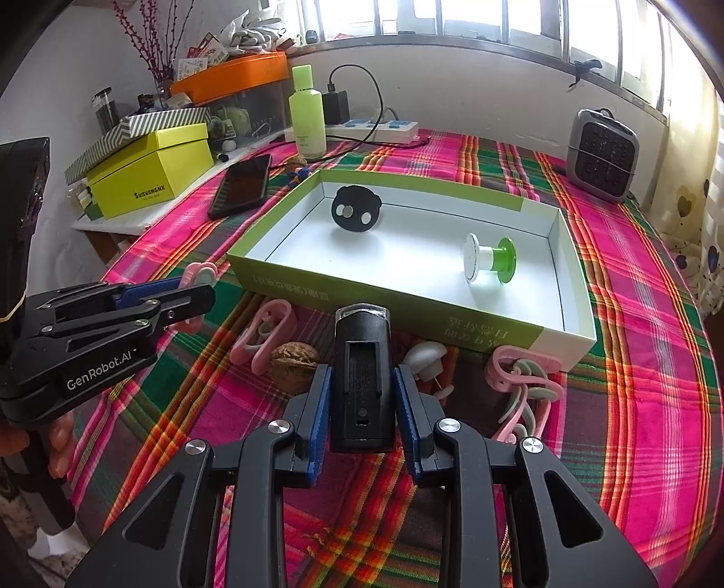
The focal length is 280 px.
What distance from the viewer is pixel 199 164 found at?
0.418 meters

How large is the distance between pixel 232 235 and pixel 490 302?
0.249 meters

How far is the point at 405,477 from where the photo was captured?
0.375 feet

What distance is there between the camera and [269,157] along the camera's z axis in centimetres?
37.4

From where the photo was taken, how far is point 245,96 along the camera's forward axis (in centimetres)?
43.5

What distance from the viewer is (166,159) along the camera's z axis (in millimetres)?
331

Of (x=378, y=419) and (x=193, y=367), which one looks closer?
(x=378, y=419)

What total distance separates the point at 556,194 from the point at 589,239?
10.5cm

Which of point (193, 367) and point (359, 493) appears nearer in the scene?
point (359, 493)

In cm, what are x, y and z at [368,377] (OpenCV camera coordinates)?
(0.3, 3.0, 11.0)

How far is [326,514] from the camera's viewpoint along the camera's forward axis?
105 mm

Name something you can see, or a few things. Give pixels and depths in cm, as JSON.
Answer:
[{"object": "green-and-white spool", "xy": [489, 258], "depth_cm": 17.0}, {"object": "shallow green-and-white box", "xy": [362, 294], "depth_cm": 15.4}, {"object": "walnut", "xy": [294, 362], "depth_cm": 13.6}]

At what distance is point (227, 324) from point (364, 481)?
0.463ft

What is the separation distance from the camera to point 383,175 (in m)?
0.244

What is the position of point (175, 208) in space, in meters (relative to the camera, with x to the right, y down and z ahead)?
(-0.284, -0.146, 0.343)

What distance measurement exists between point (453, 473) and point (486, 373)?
0.307 feet

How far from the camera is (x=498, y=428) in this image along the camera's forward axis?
4.92 inches
